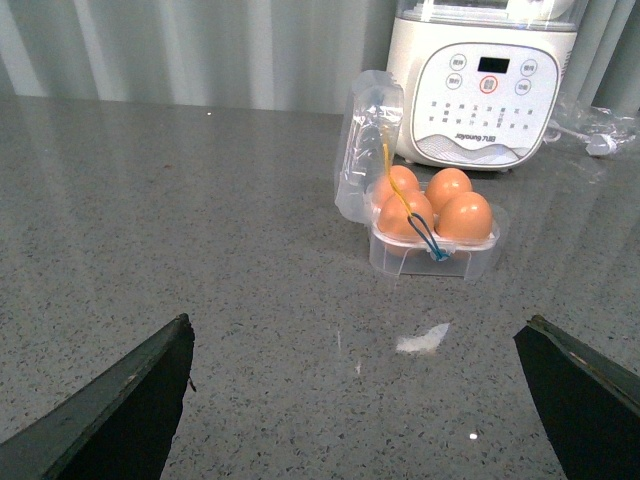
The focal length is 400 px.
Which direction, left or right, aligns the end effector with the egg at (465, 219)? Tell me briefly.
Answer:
With the gripper as reference, the egg at (465, 219) sits to the right.
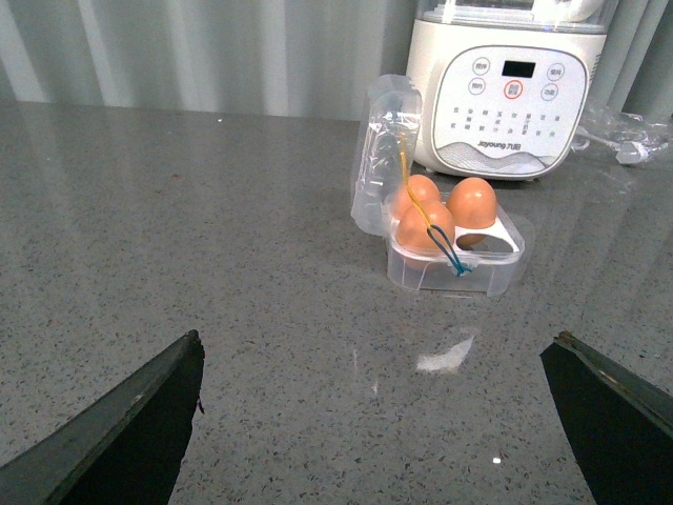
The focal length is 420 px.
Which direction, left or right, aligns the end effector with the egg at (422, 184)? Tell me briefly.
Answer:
With the gripper as reference, the egg at (422, 184) sits to the right.
